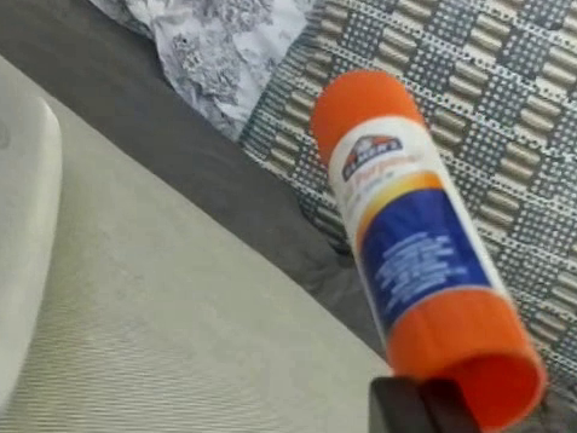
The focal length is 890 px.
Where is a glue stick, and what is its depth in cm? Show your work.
Position in the image: (413, 230)
Edge pixels: (363, 282), (474, 227)
Apparent span = √((474 − 363)² + (282 − 227)²) = 124 px
True span ≈ 2.6 cm
Depth = focal length × true span / apparent span = 890 × 2.6 / 124 = 18.7 cm
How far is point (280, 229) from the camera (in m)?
0.74
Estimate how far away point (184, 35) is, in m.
0.85
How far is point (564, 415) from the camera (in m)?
0.89
